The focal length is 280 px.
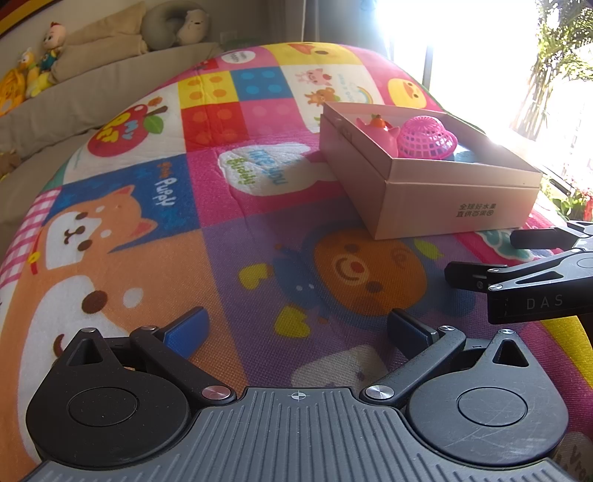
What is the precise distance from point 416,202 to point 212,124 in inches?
13.09

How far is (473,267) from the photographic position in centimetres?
15.1

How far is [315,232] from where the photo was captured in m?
0.22

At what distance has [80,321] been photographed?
0.14m

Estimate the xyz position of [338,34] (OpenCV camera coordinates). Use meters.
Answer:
(0.174, -0.892, 0.916)

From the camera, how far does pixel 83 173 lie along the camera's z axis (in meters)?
0.31

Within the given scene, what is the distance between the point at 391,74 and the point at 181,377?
0.70 m

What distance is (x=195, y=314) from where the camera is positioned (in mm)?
129

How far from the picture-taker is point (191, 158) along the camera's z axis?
1.125 ft

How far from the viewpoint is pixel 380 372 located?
0.428 feet

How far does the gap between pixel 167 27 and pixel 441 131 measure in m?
1.23

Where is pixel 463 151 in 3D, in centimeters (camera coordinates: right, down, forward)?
(20.0, -11.3, 27.5)

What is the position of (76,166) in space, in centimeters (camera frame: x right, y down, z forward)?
(-33.1, -11.8, 30.7)

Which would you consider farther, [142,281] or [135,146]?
[135,146]

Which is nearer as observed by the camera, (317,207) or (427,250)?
(427,250)

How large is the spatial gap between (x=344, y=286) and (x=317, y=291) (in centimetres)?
1.8

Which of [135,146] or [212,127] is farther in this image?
[212,127]

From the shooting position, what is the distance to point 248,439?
0.05 m

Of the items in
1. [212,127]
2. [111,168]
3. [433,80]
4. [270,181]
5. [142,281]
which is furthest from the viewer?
[433,80]

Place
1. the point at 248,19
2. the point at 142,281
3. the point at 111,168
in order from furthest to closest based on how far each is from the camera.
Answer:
the point at 248,19, the point at 111,168, the point at 142,281

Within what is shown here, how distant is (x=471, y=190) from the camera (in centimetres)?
19.2

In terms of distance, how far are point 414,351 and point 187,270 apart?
0.15m

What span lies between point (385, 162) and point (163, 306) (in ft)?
0.58
